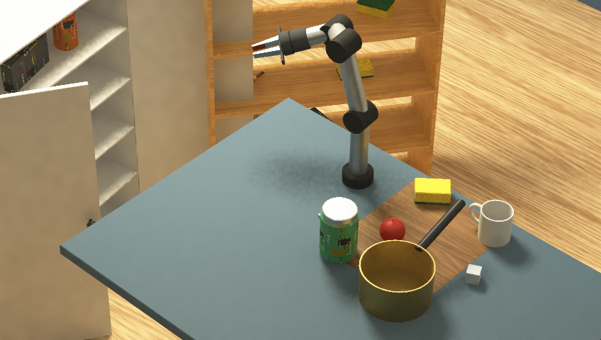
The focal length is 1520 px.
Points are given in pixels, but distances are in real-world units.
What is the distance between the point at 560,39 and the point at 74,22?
2126 millimetres

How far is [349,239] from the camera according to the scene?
3.470 metres

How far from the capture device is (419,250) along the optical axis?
3.428 m

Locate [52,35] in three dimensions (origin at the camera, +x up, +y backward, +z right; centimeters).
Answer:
(38.7, -436.2, -71.2)

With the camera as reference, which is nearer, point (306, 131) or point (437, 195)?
point (437, 195)

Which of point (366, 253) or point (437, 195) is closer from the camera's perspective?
point (366, 253)

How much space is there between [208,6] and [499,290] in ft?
4.332

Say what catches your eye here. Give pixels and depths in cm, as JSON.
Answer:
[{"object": "cube", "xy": [473, 274], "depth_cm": 345.2}, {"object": "mug", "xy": [493, 222], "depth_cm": 352.0}]

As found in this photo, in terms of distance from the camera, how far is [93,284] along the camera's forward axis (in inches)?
170.01

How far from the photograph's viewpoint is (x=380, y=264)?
136.84 inches

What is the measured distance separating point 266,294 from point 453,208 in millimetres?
471

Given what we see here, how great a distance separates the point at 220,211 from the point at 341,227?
35.7cm

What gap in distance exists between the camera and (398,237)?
354.2cm

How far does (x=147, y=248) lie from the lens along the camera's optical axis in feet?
11.647

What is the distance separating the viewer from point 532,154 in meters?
5.135

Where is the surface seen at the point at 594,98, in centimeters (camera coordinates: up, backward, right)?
(25.4, -538.4, 103.9)

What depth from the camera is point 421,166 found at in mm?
4934

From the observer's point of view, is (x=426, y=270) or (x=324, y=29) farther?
(x=324, y=29)
